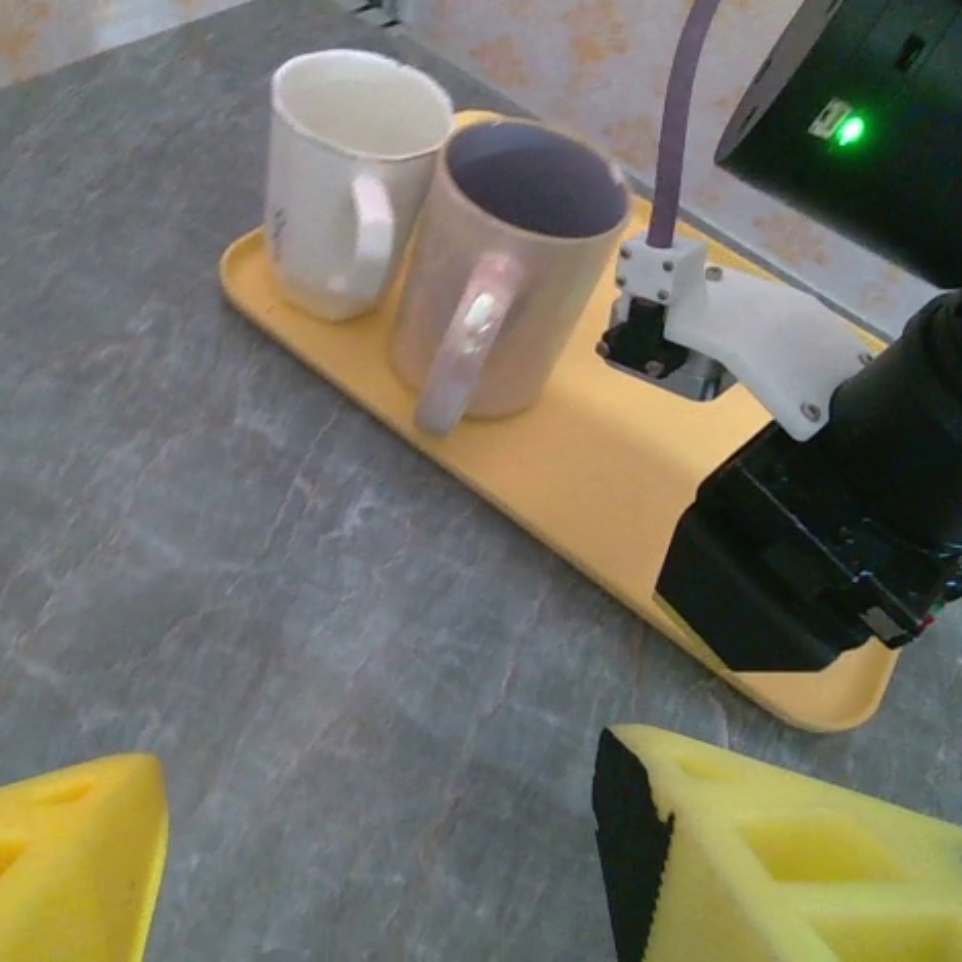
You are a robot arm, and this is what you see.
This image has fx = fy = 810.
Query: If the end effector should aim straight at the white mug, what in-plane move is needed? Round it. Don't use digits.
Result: one centimetre to the left, four centimetres up
